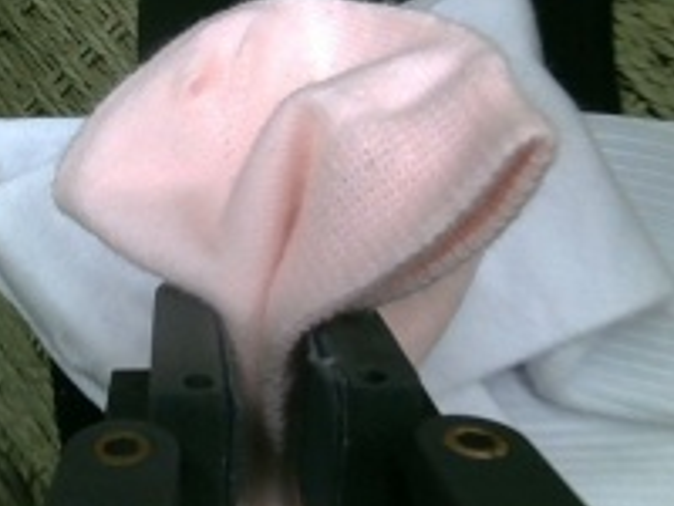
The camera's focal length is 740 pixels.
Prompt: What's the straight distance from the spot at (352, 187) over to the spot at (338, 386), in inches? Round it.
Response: 1 inch

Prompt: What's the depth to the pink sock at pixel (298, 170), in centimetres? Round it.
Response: 10 centimetres

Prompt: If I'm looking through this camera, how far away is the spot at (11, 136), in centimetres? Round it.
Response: 16 centimetres

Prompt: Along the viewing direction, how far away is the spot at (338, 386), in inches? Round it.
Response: 3 inches

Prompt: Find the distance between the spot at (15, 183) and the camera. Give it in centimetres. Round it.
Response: 15 centimetres

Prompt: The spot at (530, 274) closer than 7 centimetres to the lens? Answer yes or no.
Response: no

